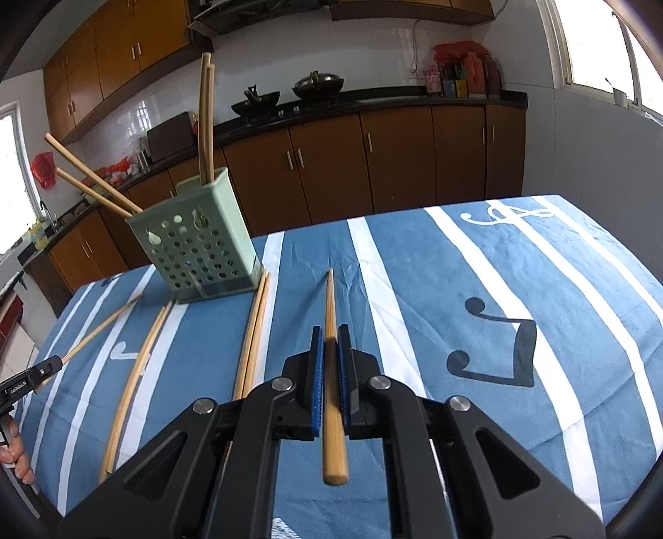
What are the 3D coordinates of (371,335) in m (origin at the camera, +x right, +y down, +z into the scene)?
(0.037, 0.061, 0.228)

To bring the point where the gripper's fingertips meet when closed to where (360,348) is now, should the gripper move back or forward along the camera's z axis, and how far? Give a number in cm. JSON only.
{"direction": "forward", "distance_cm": 8.9}

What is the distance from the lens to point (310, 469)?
138 mm

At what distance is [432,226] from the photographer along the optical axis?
359mm

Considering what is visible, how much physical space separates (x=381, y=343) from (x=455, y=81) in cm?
196.5

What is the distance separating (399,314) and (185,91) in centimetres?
216.7

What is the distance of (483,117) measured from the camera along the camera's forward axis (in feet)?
3.763

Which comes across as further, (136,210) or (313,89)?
(313,89)

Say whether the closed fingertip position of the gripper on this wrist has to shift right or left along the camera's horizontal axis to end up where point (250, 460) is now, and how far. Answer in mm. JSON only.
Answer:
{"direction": "left", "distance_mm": 21}

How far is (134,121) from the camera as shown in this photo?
1.410m

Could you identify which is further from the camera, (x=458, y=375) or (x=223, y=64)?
(x=223, y=64)

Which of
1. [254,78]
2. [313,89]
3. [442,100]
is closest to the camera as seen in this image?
[442,100]

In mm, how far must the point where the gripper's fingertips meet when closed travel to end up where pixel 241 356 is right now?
142

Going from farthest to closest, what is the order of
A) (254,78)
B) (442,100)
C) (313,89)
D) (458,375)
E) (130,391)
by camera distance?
1. (254,78)
2. (313,89)
3. (442,100)
4. (130,391)
5. (458,375)

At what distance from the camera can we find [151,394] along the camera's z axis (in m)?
0.199

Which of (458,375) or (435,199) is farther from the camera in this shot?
(435,199)

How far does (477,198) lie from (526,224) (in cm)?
141.1

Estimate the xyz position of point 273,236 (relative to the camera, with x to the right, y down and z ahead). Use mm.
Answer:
(-95, -53, 412)

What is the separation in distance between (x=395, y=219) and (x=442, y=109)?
1.238 metres

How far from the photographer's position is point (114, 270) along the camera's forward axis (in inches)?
56.06

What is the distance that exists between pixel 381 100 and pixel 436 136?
382mm

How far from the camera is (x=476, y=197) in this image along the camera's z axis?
1.487 meters

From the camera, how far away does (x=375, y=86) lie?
1511 millimetres

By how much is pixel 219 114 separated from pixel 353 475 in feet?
6.892

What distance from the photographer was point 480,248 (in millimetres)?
297

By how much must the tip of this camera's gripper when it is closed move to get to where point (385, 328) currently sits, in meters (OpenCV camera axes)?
(0.049, 0.019, 0.101)

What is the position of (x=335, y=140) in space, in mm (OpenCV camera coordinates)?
(20, -688, 1249)
